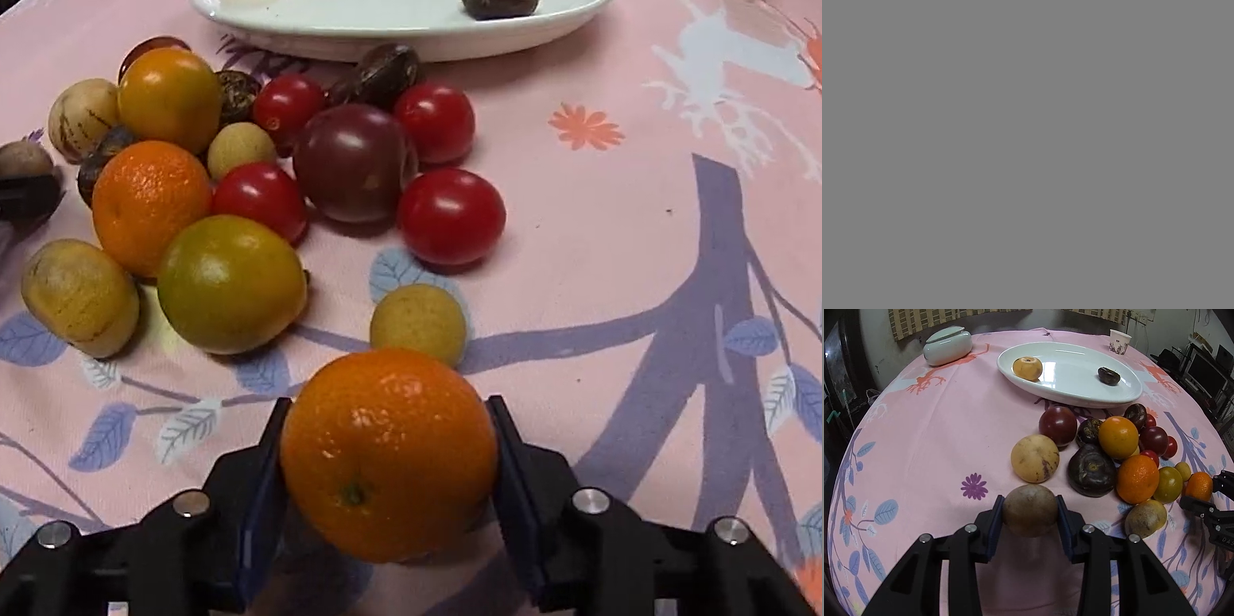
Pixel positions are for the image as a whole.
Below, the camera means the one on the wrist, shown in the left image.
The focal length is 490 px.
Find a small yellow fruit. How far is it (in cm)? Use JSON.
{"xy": [418, 322], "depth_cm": 12.1}
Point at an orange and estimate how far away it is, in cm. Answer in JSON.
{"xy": [389, 453], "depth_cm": 8.6}
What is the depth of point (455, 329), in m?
0.126
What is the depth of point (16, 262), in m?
0.166
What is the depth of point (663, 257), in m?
0.154
